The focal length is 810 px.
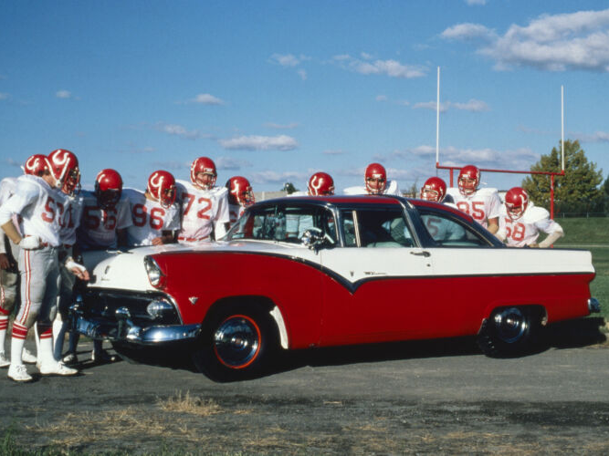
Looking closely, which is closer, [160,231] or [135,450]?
[135,450]

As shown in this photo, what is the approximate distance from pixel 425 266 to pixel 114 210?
329cm

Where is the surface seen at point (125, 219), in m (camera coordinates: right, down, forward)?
(-1.93, -0.09, 8.75)

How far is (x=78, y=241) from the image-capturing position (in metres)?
8.32

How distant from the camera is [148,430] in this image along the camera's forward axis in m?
5.16

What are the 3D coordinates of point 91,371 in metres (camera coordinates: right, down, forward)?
(-1.96, 1.32, 7.45)

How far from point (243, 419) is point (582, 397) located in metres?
2.75

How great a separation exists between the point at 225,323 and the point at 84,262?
1823mm

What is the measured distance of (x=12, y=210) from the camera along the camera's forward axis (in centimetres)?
688

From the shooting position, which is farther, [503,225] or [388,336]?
[503,225]

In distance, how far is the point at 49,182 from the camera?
7.24 m

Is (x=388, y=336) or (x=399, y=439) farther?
(x=388, y=336)

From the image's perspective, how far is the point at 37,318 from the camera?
23.3ft

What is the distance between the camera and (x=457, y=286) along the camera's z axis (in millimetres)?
7890

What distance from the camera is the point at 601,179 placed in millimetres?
70906

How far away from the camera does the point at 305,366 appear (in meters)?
7.73

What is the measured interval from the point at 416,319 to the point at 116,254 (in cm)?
284

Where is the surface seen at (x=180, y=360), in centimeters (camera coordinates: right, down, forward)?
(-120, 128, 782)

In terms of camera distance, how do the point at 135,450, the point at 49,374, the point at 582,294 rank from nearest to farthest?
the point at 135,450, the point at 49,374, the point at 582,294

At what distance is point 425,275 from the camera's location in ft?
25.3

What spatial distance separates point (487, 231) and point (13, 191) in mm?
4900

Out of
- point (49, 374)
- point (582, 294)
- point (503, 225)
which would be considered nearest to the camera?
point (49, 374)

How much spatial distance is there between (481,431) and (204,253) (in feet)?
8.84
